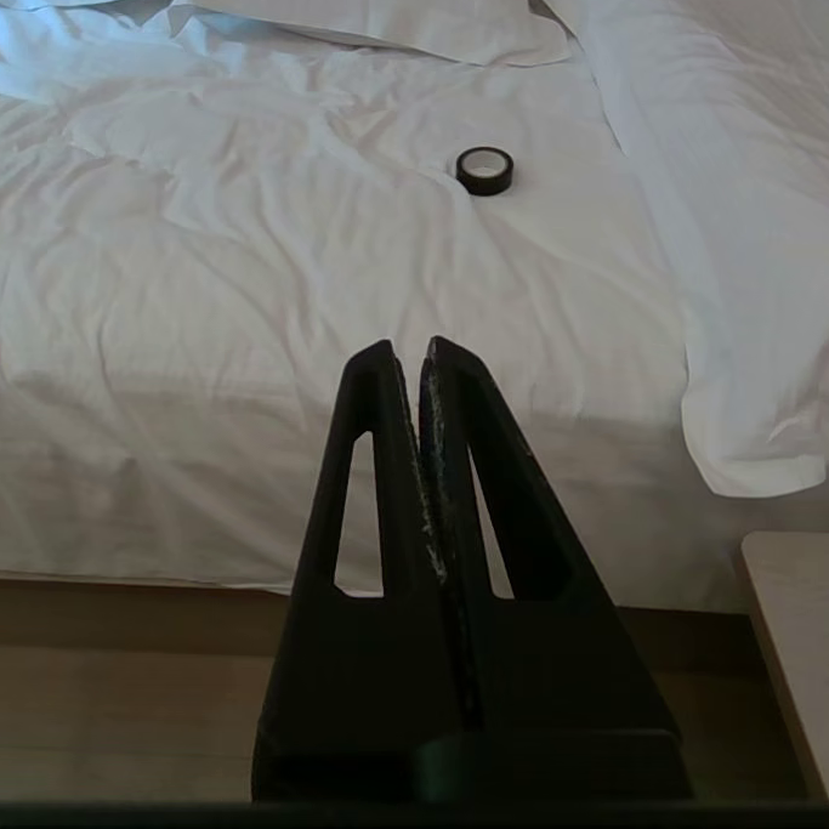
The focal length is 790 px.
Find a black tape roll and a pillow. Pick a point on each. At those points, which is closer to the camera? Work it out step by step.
Black tape roll: pixel (484, 165), depth ≈ 77.3 cm
Pillow: pixel (441, 5), depth ≈ 96.7 cm
Compare the depths: 77.3 < 96.7
Answer: black tape roll
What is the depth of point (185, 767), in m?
0.935
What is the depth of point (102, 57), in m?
0.965
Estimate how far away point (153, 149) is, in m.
0.800
